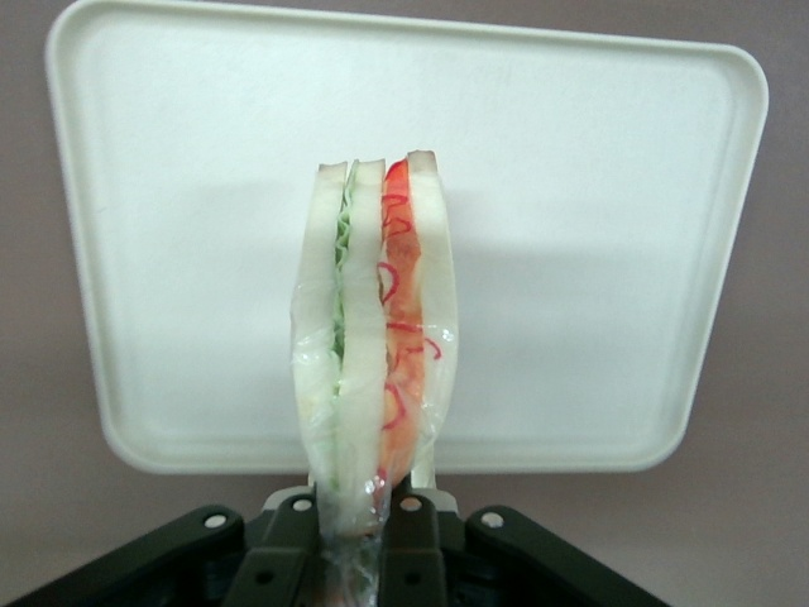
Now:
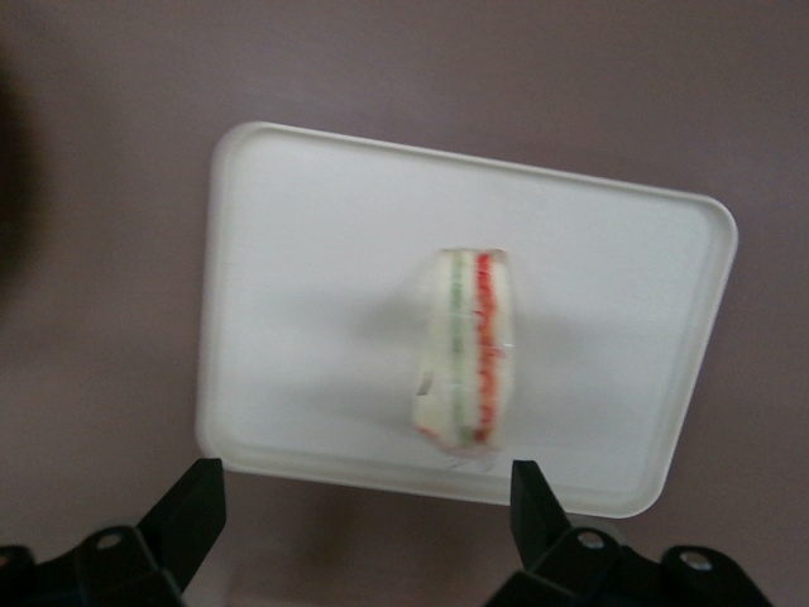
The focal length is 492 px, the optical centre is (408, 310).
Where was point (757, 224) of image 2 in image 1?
[796, 77]
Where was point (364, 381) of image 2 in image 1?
hidden
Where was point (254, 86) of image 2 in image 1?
out of view
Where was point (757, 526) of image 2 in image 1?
[797, 459]
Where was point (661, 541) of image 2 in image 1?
[686, 490]
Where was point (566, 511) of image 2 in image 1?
[573, 470]
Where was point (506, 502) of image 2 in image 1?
[499, 469]
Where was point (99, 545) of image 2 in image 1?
on the gripper
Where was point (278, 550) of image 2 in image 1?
hidden
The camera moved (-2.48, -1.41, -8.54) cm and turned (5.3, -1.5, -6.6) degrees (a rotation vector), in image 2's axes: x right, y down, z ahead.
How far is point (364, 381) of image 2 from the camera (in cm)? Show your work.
Match in image 1: hidden, so can't triangulate
Estimated depth ≈ 38.3 cm
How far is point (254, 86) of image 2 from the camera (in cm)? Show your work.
Match in image 1: out of view, so can't triangulate
Estimated depth ≈ 33.8 cm
